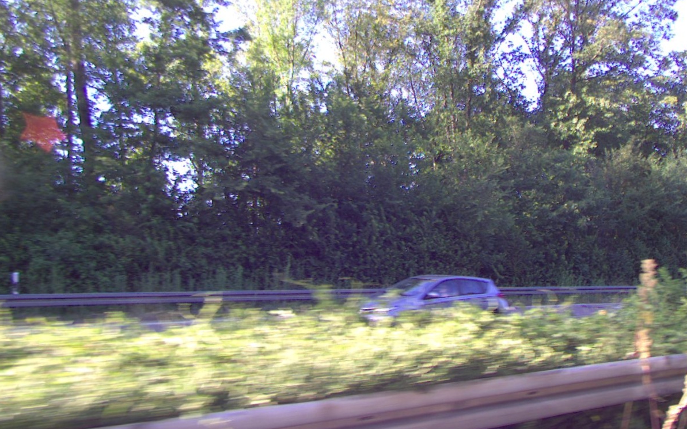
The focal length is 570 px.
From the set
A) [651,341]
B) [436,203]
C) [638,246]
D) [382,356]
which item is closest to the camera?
[382,356]

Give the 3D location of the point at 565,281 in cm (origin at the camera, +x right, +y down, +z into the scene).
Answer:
(1040, 304, 2649)

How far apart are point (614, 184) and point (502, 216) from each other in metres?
13.4

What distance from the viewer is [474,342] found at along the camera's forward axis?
11.3 ft

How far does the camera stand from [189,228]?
19611 mm

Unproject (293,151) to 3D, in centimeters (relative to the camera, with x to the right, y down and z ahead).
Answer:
(-179, -215, 2034)

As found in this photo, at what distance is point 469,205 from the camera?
29.9 m

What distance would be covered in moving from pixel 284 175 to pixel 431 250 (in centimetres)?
728

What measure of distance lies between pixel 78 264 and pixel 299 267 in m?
7.59

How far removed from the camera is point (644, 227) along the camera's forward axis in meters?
33.8

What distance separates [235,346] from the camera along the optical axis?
302 centimetres

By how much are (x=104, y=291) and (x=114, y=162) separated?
16.3 feet

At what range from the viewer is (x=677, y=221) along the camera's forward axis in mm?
35092

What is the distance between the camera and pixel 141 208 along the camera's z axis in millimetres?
20699

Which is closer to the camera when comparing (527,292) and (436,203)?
(527,292)

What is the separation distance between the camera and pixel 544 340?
13.4 feet

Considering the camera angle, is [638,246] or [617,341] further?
[638,246]

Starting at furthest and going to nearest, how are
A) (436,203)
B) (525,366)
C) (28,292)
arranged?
(436,203)
(28,292)
(525,366)

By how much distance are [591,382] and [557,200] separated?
2787 cm

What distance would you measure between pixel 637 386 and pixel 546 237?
26182 millimetres

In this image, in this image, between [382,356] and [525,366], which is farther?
[525,366]

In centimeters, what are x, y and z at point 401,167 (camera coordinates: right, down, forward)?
(256, -200, 2557)

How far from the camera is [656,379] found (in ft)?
14.5
